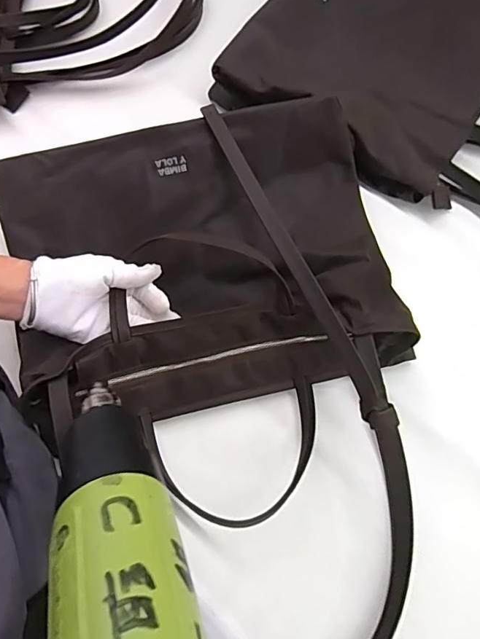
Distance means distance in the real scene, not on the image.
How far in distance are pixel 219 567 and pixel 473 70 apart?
0.61 metres

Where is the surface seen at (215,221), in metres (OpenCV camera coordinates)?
(-0.029, -0.108, 0.472)

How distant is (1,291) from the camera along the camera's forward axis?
1.236ft

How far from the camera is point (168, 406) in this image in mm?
435

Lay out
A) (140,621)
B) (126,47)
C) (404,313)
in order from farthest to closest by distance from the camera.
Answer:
(126,47) > (404,313) > (140,621)

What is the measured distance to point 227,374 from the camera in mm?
441

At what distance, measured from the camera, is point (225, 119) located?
0.45m

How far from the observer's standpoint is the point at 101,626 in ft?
0.67

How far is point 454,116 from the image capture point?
20.33 inches

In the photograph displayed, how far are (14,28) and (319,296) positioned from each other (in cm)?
51.5

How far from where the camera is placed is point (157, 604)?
0.22 m

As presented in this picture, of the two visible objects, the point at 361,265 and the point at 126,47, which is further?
the point at 126,47

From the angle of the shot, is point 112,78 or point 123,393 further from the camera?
point 112,78

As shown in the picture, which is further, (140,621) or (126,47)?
(126,47)

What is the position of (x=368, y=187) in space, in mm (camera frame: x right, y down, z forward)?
(141, -154, 510)

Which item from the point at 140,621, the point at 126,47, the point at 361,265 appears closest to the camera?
the point at 140,621

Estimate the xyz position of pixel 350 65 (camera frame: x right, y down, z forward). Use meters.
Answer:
(0.131, -0.314, 0.531)

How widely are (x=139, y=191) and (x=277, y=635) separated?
42.3cm

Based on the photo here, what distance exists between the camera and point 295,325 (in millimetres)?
428

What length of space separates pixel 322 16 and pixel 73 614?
62.0 cm

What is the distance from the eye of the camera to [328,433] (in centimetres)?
44.6

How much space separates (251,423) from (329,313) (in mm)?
134

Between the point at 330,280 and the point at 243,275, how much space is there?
9.0cm
